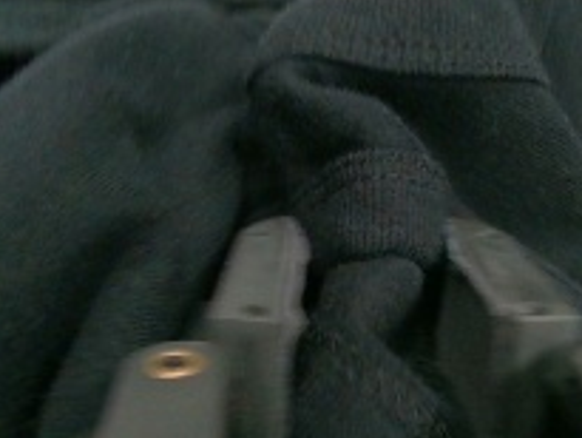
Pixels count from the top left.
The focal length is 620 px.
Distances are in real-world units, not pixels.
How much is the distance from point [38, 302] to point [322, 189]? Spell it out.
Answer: Five centimetres
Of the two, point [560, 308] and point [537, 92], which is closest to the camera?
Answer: Point [560, 308]
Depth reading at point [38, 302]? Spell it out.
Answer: Nine centimetres
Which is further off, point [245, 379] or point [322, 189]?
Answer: Point [322, 189]
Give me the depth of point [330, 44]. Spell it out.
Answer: Eleven centimetres
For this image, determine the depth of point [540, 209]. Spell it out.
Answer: Eleven centimetres
